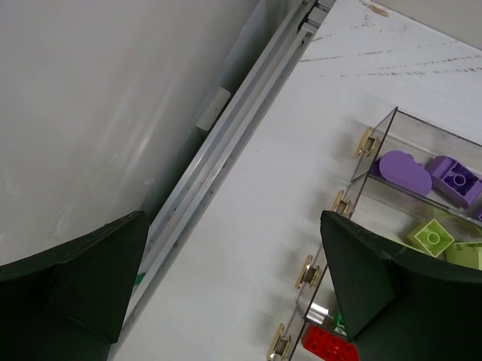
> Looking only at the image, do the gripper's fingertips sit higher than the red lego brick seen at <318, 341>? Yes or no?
yes
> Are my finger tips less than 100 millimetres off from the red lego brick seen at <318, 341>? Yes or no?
no
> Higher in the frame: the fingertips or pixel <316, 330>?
the fingertips
